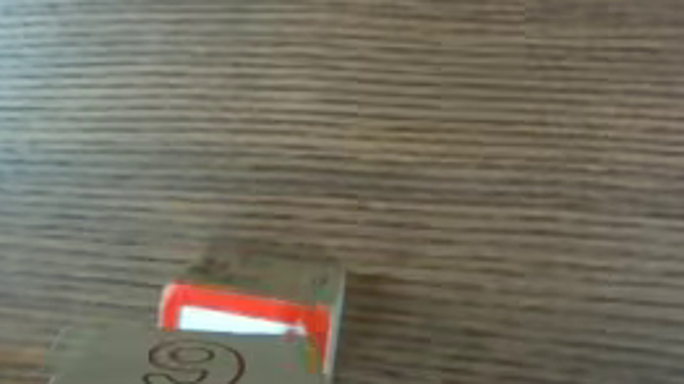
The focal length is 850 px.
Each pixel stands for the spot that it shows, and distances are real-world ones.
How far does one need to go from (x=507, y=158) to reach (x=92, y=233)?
0.086 meters

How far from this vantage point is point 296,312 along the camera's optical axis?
0.144 meters

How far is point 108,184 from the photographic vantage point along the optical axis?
0.175 m

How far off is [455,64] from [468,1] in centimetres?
1.2

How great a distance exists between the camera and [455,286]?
173 mm

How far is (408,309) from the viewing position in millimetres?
174

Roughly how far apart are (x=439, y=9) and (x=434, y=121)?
0.021 metres

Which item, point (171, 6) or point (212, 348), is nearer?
point (212, 348)

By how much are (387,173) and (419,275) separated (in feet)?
0.069

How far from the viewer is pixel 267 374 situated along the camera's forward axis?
96 millimetres

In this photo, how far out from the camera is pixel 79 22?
17.0cm

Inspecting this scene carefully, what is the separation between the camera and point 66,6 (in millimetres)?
170

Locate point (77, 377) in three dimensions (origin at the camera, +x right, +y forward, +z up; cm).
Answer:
(-2.9, 9.0, -2.0)

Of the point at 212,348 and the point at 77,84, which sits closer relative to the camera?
the point at 212,348

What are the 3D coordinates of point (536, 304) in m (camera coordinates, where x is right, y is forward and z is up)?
(0.036, 0.172, -0.021)

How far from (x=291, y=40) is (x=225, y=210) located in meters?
0.037

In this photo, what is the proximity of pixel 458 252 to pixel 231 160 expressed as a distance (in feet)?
0.158

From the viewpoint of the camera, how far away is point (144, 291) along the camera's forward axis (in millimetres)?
178

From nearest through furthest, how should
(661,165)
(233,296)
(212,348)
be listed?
1. (212,348)
2. (233,296)
3. (661,165)

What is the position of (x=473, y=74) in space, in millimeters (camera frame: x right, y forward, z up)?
(24, 167, 22)

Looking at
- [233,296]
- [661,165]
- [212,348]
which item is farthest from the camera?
[661,165]

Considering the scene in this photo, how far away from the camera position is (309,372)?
9.8cm

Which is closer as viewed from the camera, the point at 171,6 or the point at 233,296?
the point at 233,296
